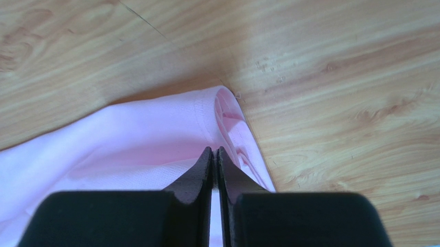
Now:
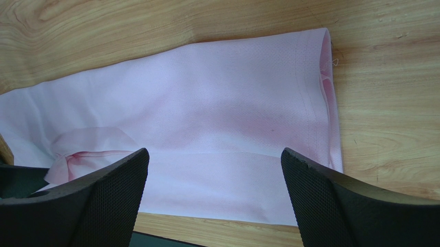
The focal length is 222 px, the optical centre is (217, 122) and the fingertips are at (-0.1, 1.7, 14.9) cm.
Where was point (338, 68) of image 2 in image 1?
[244, 110]
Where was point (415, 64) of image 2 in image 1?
[297, 98]
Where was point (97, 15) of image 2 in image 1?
out of view
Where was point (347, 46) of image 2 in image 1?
[245, 93]
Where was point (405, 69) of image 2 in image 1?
[292, 103]
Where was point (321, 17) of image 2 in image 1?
[217, 73]
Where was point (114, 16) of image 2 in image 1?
[13, 98]
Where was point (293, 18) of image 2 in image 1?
[194, 77]
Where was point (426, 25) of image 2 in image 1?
[295, 70]
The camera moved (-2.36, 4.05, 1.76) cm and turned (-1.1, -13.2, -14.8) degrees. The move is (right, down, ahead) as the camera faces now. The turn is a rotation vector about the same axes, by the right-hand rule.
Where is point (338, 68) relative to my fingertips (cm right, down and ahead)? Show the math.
In image 1: (244, 110)
Lens distortion: small
Corrected for the turn = (244, 110) rotated by (1.1, 13.2, 14.8) degrees = (301, 120)
Parallax in y = 120 - 68 = 52 px
Pixels from centre = 120 - 122 = -2 px
Depth = (focal length · move down - pixels from centre · move ahead) / parallax = (222 · 4.05 - (-2) · 1.76) / 52 = (899.1 - (-3.52)) / 52 = 902.62 / 52 = 17.4 cm
Right of the camera = (x - centre x) · depth / focal length = (338 - 217) · 17.4 / 222 = 9.5 cm
Down from the camera = (y - centre y) · depth / focal length = (68 - 122) · 17.4 / 222 = -4.2 cm
Offset = (right, down, depth) - fingertips = (9.5, -4.2, 17.4) - (-0.1, 1.7, 14.9) = (9.6, -5.9, 2.5) cm
Between the fingers? no
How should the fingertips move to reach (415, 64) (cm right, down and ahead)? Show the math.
In image 1: (297, 98)
Lens distortion: small
Corrected for the turn = (297, 98) rotated by (1.1, 13.2, 14.8) degrees = (366, 122)
Parallax in y = 122 - 64 = 58 px
Pixels from centre = 122 - 122 = 0 px
Depth = (focal length · move down - pixels from centre · move ahead) / parallax = (222 · 4.05 - 0 · 1.76) / 58 = (899.1 - 0) / 58 = 899.1 / 58 = 15.5 cm
Right of the camera ≈ 14.0 cm
Down from the camera ≈ -4.1 cm
Offset = (right, down, depth) - fingertips = (14.0, -4.1, 15.5) - (-0.1, 1.7, 14.9) = (14.1, -5.8, 0.6) cm
Between the fingers? no
